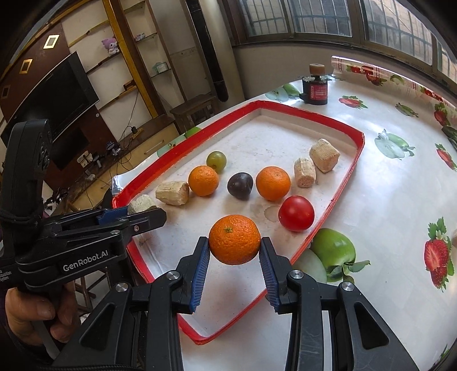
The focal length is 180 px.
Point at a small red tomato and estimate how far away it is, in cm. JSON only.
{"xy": [296, 214], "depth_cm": 14.0}
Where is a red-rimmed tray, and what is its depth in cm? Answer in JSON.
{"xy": [264, 133], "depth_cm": 26.3}
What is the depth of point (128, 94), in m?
1.421
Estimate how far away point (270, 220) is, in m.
0.169
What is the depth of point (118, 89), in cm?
131.5
